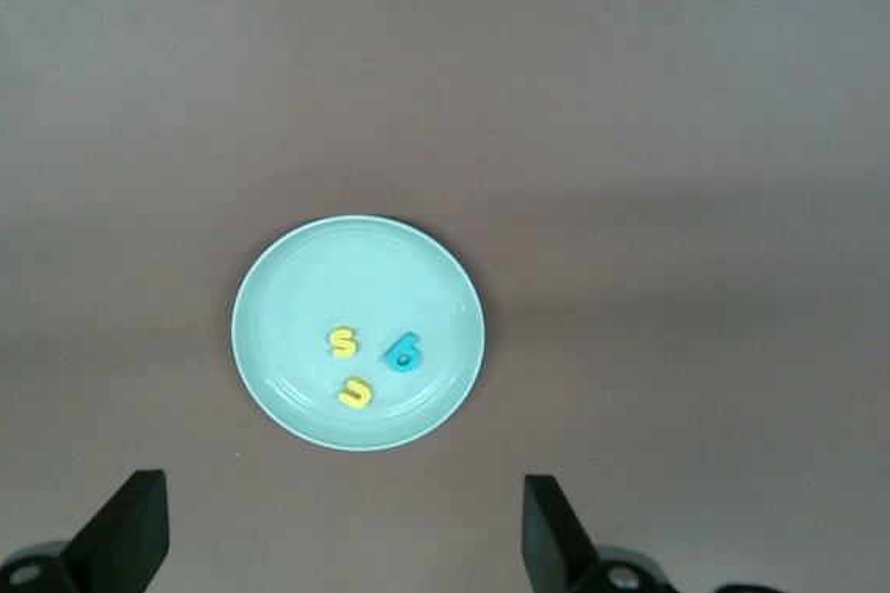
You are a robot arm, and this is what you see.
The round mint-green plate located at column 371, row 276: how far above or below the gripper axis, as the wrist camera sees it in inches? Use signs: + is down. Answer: -0.6
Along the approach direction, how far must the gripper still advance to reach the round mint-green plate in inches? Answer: 12.7
